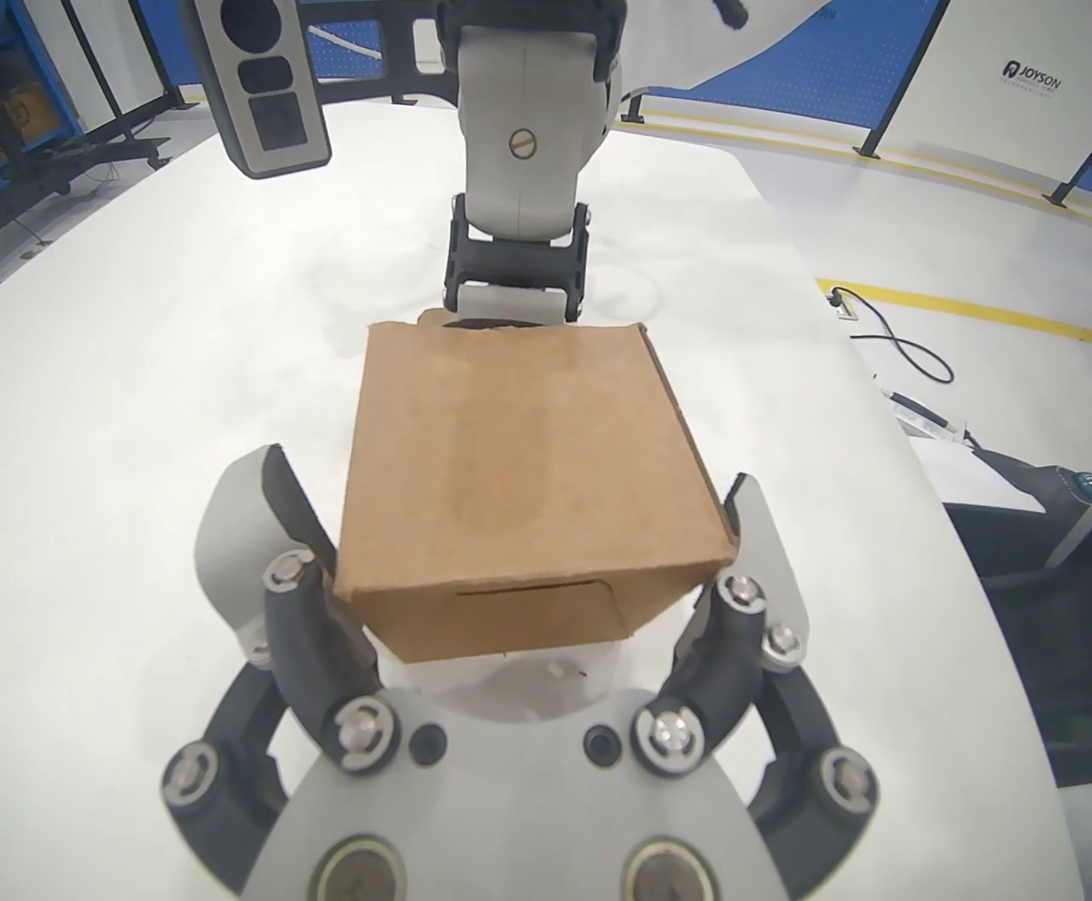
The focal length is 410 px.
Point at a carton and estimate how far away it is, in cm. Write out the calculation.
Location: (520, 461)
Edge pixels: (346, 492), (716, 495)
Span in pixels = sqrt((716 - 346)**2 + (495 - 492)**2) = 370 px
Real span ~ 8.5 cm
Distance = focal length * real span / span in pixels = 410 * 8.5 / 370 = 9.4 cm
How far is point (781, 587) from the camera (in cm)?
8.6
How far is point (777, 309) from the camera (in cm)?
28.9
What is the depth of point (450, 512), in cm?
9.1
